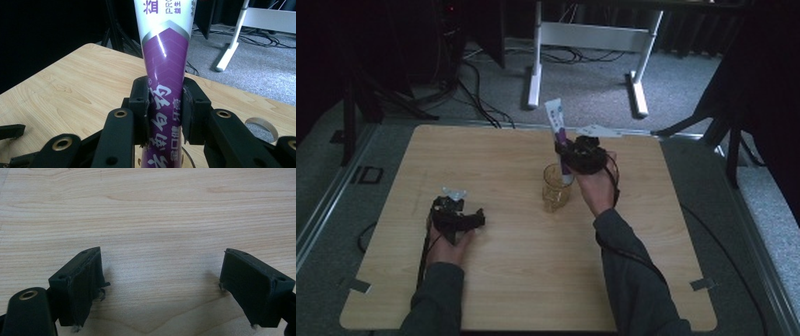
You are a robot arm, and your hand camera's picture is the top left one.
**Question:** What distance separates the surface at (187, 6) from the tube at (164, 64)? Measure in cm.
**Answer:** 3.2 cm

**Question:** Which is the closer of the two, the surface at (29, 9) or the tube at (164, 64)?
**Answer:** the tube at (164, 64)

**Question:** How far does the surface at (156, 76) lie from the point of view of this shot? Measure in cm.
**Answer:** 8.5 cm

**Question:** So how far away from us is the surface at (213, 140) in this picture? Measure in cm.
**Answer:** 7.0 cm

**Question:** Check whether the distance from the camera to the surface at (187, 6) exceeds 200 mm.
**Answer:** no

